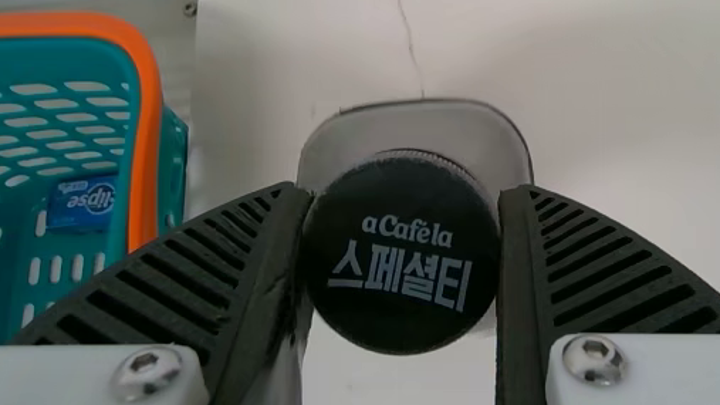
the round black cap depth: 4 inches
